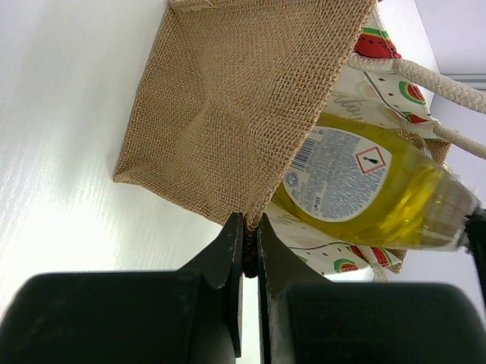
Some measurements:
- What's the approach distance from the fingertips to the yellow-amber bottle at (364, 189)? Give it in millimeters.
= 56
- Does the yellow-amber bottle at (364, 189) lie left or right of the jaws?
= right
